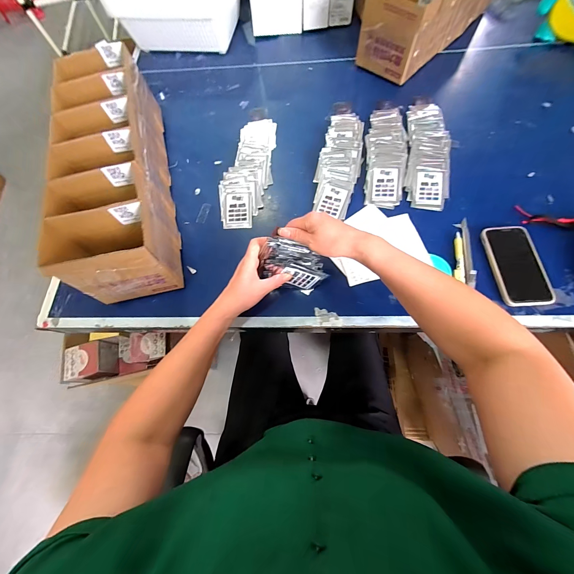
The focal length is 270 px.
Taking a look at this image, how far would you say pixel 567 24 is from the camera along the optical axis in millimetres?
679

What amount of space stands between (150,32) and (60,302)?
0.831 metres

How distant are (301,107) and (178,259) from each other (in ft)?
1.673

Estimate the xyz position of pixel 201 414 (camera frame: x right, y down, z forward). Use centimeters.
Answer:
(-33.9, 50.7, 105.5)

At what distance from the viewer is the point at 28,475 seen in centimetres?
120.4

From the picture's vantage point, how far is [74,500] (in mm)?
271

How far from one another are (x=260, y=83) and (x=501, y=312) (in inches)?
31.88

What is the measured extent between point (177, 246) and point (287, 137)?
0.373 metres

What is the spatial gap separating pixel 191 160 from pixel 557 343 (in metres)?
0.959

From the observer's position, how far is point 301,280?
47.0 cm

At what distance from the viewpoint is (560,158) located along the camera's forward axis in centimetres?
57.4

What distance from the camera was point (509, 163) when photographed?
57.3 cm

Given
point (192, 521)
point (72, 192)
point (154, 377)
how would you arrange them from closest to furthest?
point (192, 521)
point (154, 377)
point (72, 192)

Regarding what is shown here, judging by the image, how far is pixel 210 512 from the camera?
0.251 metres

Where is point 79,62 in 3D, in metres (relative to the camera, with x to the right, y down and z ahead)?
(-0.459, -0.497, 0.587)

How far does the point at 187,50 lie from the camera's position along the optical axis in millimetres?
830

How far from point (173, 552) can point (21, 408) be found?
1.667 meters

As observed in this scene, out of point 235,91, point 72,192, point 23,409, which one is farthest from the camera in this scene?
point 23,409

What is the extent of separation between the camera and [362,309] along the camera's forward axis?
47.0 cm

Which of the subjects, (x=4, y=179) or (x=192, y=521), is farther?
(x=4, y=179)

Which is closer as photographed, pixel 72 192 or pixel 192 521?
pixel 192 521

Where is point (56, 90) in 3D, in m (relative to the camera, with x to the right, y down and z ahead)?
(-0.447, -0.380, 0.515)
